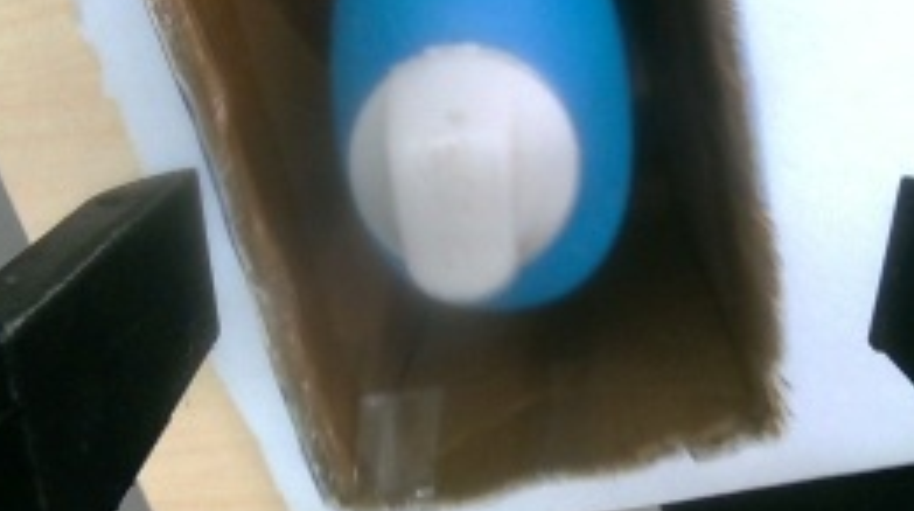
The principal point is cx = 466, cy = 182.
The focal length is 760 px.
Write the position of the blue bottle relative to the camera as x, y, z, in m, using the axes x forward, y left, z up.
[0.108, -0.002, 0.019]
